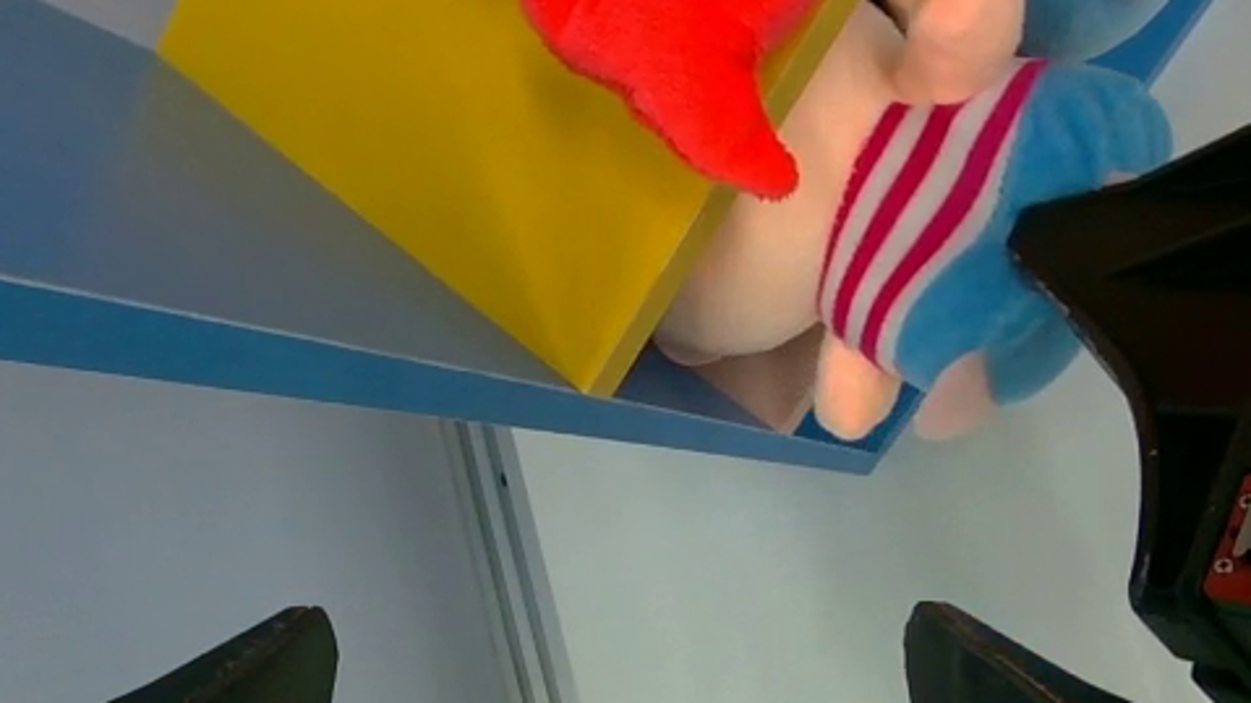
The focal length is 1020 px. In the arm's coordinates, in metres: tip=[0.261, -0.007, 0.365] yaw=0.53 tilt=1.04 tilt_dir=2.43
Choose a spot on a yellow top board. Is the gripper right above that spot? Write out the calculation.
Yellow top board: at (348, 19)
Where the gripper would land: (1011, 596)
Error right in the image ≈ -0.124 m
Error up in the image ≈ 0.163 m
Image right, in the arm's axes = (cos(yaw), sin(yaw)) = (cos(0.53), sin(0.53)) = (0.863, 0.506)
Image up, in the arm's axes = (-sin(yaw), cos(yaw)) = (-0.506, 0.863)
Move = error right * image right + error up * image up = -0.124 * (0.863, 0.506) + 0.163 * (-0.506, 0.863) = (-0.189, 0.078) m
New position = tip + move = (0.261, -0.007) + (-0.189, 0.078) = (0.072, 0.071) m
Length of the move = sqrt((-0.189)^2 + 0.078^2) = 0.204 m
Lined up (within 0.02 m)? 0.204 >= 0.02, so no
